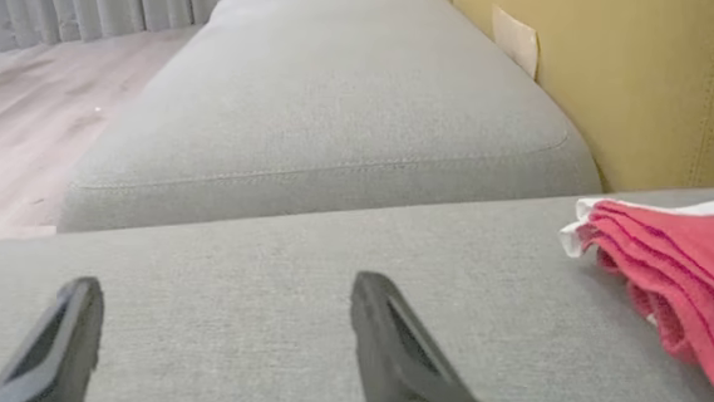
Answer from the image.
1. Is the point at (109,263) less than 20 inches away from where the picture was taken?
Yes
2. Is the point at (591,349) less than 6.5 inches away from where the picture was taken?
No
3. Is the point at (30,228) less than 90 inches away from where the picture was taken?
Yes
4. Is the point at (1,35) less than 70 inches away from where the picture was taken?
No
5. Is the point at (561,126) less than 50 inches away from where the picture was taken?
Yes
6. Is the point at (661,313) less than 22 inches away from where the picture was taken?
Yes
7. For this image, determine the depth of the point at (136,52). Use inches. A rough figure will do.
Approx. 122 inches
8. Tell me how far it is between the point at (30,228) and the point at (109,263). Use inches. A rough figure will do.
Approx. 43 inches
